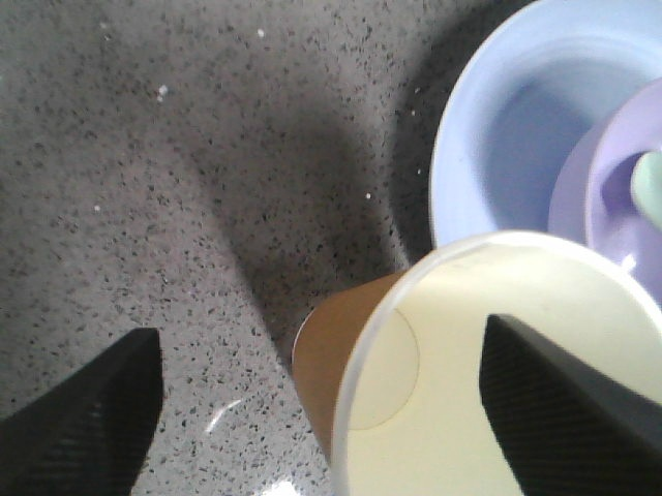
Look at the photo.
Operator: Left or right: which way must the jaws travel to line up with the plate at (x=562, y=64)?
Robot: right
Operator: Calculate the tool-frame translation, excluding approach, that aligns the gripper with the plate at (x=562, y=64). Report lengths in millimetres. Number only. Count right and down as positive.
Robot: 129, -51
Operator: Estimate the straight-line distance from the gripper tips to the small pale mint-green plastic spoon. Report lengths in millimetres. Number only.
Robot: 222
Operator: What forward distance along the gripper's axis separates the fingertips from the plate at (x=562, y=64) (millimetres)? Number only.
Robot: 175
